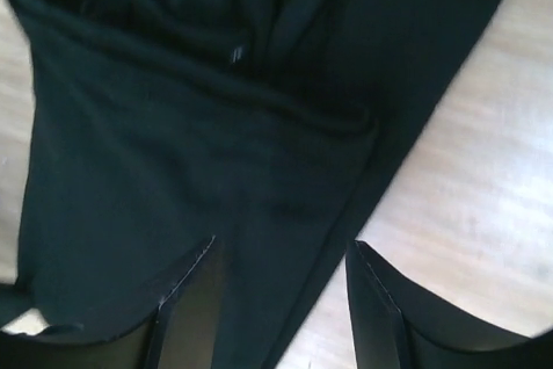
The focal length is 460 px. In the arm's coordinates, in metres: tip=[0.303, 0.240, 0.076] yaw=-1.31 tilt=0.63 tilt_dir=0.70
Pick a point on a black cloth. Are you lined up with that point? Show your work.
Black cloth: pixel (244, 72)
Going straight down, the gripper lands at: (322, 195)
Error right in the picture ~ -0.036 m
Error up in the picture ~ 0.052 m
Picture right, in the arm's axes = (cos(yaw), sin(yaw)) = (cos(-1.31), sin(-1.31)) = (0.258, -0.966)
Picture up, in the arm's axes = (-sin(yaw), cos(yaw)) = (0.966, 0.258)
Move = error right * picture right + error up * picture up = -0.036 * (0.258, -0.966) + 0.052 * (0.966, 0.258) = (0.041, 0.048) m
Target = tip + move = (0.303, 0.240) + (0.041, 0.048) = (0.344, 0.288) m
Distance to move = sqrt(0.041**2 + 0.048**2) = 0.063 m
Lined up (within 0.02 m)? 0.063 >= 0.02, so no
